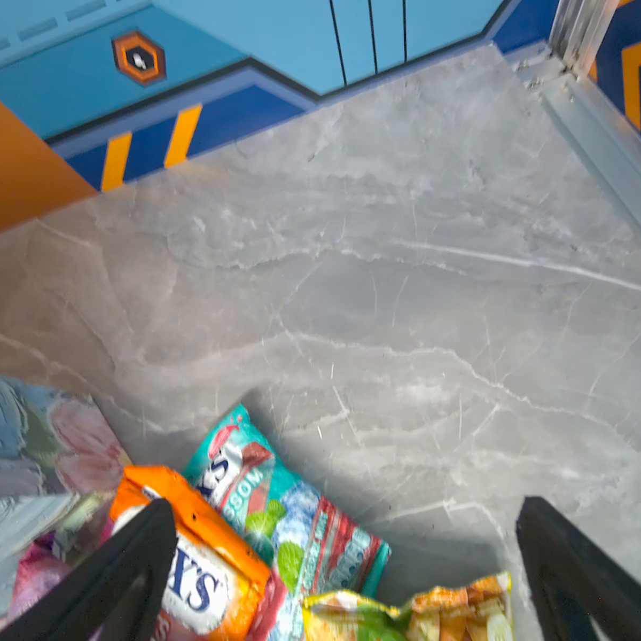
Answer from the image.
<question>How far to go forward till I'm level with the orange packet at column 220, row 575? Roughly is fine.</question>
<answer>7cm</answer>
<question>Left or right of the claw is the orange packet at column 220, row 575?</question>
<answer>Left</answer>
